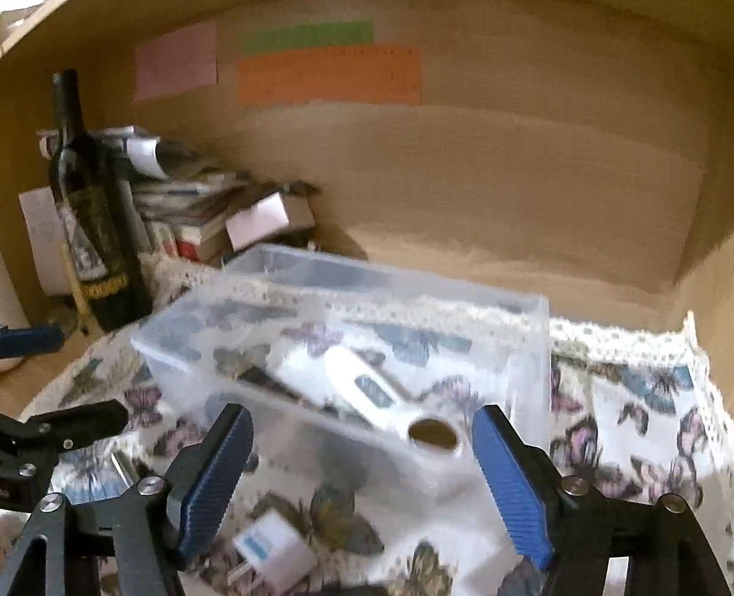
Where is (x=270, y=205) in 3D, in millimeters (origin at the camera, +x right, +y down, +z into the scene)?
(-94, -92, 351)

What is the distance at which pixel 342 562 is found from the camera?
0.535ft

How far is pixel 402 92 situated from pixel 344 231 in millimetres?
170

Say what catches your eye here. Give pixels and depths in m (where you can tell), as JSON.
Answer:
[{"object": "orange note", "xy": [330, 76], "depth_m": 0.333}, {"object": "cloth", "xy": [695, 352]}, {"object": "small white charger plug", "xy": [274, 554], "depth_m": 0.137}, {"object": "pink note", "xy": [177, 62], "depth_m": 0.353}, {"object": "dark wine bottle", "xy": [94, 220], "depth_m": 0.281}, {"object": "clear plastic box", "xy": [528, 341]}]

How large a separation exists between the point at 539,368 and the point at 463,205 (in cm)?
21.7

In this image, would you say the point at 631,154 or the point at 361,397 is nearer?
the point at 361,397

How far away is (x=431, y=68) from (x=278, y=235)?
231 millimetres

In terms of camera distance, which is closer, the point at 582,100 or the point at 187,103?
the point at 582,100

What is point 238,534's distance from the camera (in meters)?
0.17

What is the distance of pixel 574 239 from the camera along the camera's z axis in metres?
0.35

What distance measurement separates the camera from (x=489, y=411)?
0.11 m

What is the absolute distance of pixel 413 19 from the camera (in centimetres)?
28.1

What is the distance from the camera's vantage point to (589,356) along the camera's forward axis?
30.1 cm

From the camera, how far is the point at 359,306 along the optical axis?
35.9 centimetres

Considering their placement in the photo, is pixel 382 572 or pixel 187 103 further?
pixel 187 103

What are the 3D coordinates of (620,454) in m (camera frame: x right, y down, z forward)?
(0.188, 0.112, 0.209)

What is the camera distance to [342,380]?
0.26 meters

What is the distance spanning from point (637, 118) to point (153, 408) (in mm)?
505
